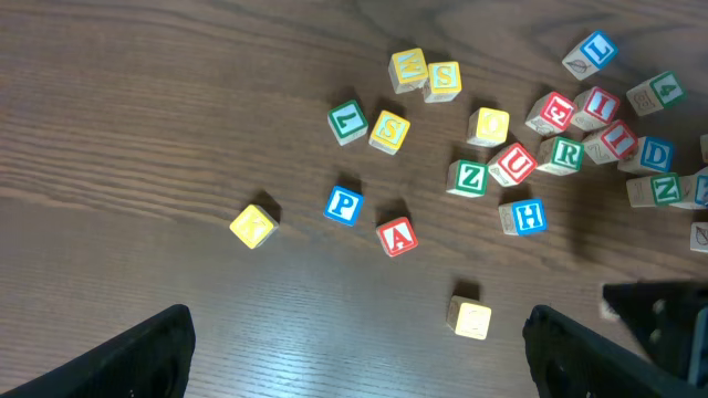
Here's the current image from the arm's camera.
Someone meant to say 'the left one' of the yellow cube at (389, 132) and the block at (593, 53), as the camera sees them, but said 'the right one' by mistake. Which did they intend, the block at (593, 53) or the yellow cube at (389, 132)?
the yellow cube

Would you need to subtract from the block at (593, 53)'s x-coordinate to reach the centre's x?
yes

